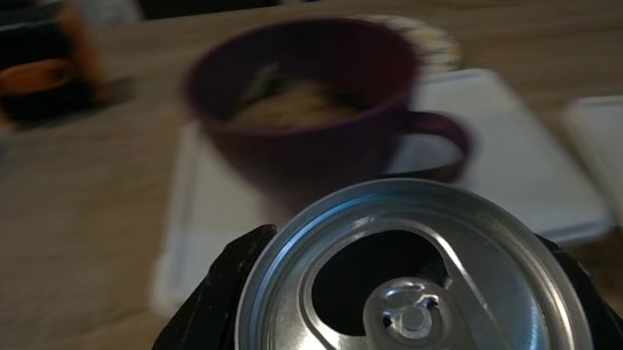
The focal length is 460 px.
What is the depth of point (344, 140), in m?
0.16
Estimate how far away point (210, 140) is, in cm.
17.7
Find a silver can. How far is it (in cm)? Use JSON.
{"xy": [414, 336], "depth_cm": 6.5}
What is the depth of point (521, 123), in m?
0.26
